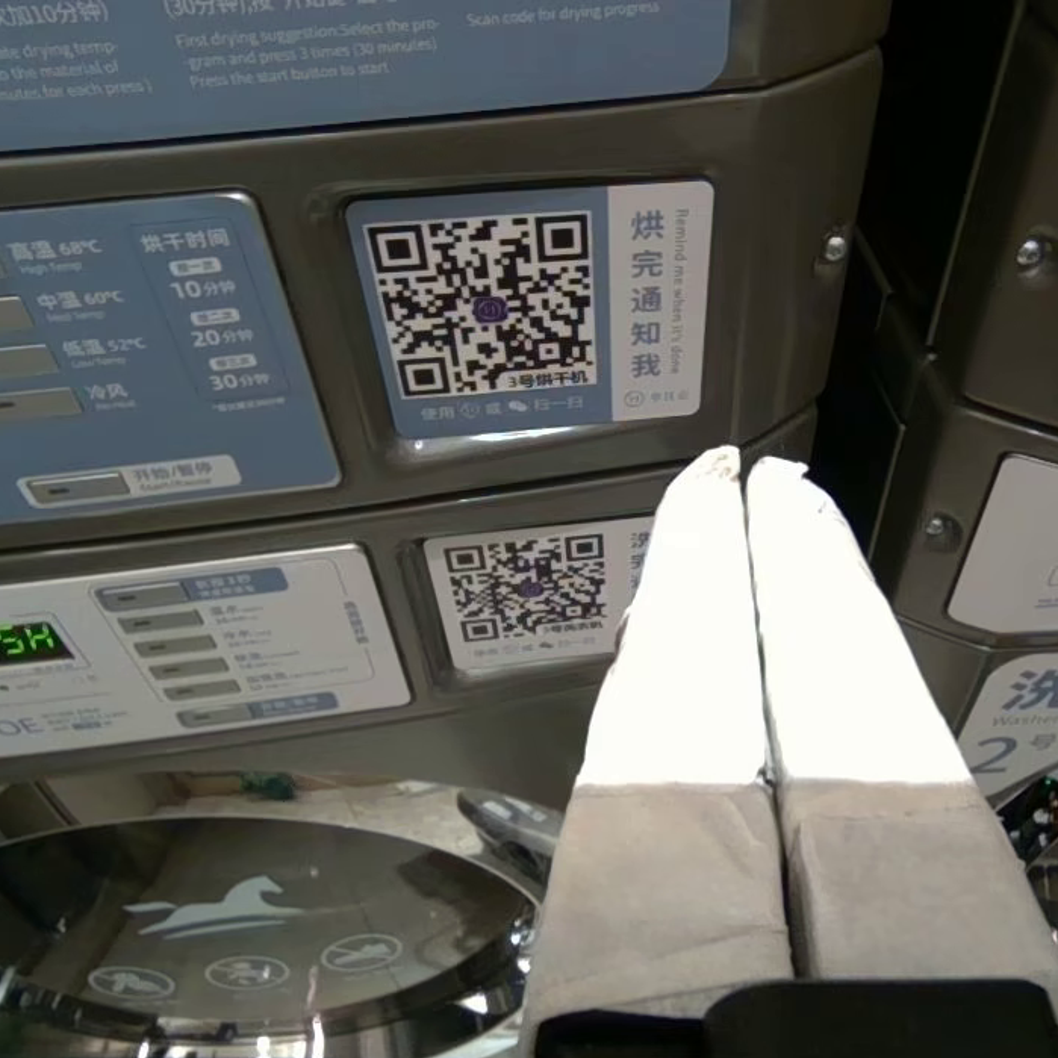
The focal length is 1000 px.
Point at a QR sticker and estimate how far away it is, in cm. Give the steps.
Pixel: (486, 282)
Endpoints: (382, 311), (594, 296)
Size in the image = sqrt((594 - 382)^2 + (311 - 296)^2) = 213 px
Physical size ≈ 6.1 cm
Depth = focal length * physical size / size in the image = 1000 * 6.1 / 213 = 28.6 cm
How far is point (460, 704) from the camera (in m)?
0.443
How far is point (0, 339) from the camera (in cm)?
26.8
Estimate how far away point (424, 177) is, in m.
0.256
